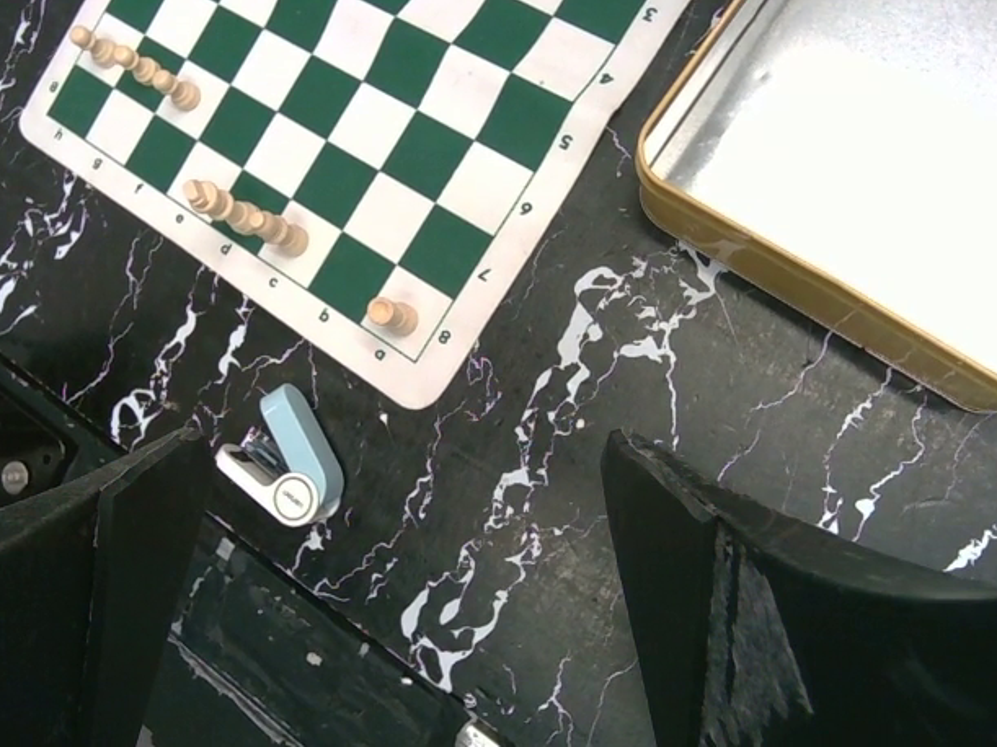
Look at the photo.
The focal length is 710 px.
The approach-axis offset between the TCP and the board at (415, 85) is 27 centimetres.
